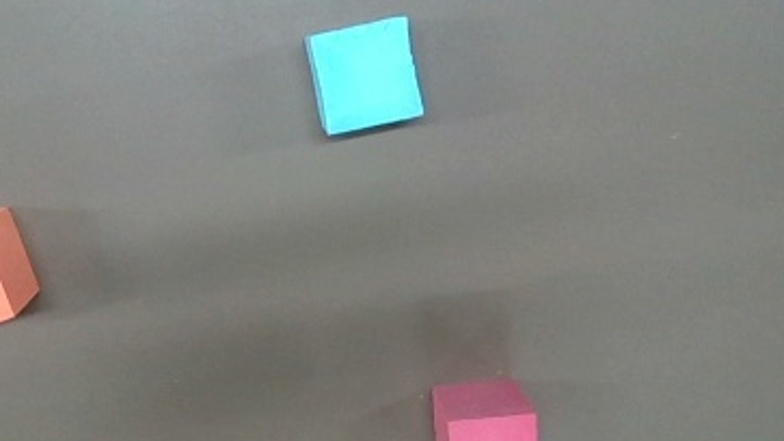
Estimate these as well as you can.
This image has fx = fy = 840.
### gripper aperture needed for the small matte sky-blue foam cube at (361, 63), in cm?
5.9 cm

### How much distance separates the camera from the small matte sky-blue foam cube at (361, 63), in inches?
19.6 in

